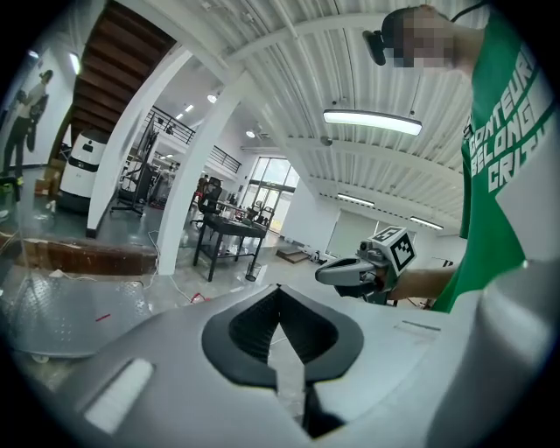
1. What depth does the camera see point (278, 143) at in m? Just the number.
2.50
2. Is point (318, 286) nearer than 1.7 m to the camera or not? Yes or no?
No
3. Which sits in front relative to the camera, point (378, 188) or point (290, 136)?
point (290, 136)
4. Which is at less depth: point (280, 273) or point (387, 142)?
point (387, 142)
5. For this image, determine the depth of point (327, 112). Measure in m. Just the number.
1.28
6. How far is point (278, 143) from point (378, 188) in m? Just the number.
2.91
